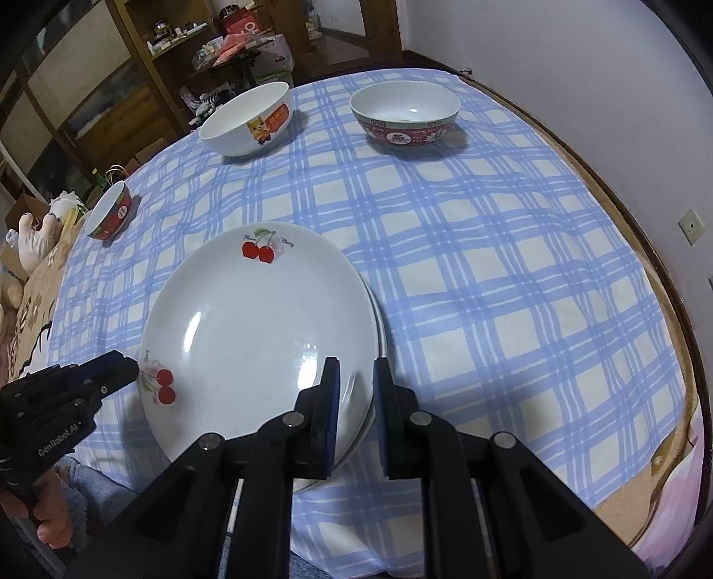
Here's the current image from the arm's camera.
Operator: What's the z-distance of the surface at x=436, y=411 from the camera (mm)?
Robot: 139 millimeters from the camera.
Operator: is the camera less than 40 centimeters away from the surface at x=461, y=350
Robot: yes
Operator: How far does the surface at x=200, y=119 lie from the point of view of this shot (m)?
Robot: 0.956 meters or so.
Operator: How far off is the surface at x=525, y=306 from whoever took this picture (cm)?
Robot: The depth is 15.7 centimeters.
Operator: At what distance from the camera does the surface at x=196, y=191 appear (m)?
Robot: About 0.282 meters.
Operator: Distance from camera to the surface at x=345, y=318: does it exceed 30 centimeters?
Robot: no
